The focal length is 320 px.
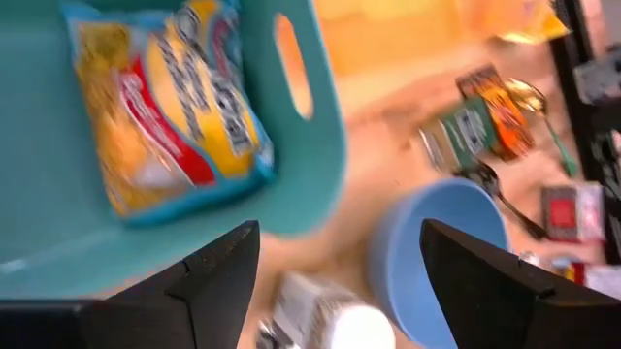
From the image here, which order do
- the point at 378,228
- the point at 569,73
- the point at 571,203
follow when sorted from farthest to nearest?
1. the point at 569,73
2. the point at 571,203
3. the point at 378,228

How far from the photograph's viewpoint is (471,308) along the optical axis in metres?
0.078

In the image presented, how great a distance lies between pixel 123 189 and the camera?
0.653ft

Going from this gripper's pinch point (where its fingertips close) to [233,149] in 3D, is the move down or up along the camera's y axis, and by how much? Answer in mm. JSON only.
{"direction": "up", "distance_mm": 37}

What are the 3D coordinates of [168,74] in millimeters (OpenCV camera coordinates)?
(-86, -62, 186)

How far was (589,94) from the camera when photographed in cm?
47.1

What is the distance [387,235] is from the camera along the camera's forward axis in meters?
0.251

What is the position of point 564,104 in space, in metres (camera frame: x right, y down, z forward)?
(0.393, -0.115, 0.486)

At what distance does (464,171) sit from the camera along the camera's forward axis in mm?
373

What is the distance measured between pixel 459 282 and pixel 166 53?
19.2 cm

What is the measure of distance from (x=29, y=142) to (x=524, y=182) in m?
0.534

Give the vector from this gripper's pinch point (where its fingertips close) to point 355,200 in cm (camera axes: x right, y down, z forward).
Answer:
(3.2, 0.3, 20.4)

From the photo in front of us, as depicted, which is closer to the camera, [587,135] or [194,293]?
[194,293]

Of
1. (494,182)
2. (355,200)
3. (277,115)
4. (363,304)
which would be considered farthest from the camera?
(494,182)

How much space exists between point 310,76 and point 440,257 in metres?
0.124

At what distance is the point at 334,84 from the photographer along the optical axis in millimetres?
167

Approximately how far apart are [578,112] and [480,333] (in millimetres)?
565

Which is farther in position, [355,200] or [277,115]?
[355,200]

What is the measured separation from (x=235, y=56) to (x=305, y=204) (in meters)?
0.122

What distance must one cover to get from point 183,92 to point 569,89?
1.836 ft

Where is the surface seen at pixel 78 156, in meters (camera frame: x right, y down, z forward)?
(-0.162, -0.014, 0.214)

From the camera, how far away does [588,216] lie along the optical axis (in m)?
0.422

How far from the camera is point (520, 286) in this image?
62 millimetres

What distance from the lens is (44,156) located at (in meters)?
0.205

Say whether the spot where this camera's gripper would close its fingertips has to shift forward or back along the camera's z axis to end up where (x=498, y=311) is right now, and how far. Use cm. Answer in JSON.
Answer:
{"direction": "back", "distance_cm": 4.1}

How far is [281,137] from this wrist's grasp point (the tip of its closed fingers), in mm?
125

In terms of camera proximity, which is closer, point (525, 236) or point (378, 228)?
point (378, 228)
